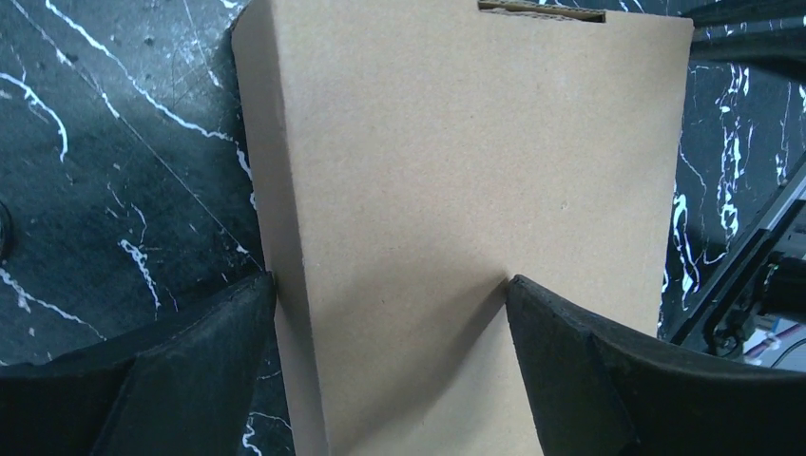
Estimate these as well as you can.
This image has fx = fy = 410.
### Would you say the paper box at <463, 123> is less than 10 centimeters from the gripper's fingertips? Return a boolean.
true

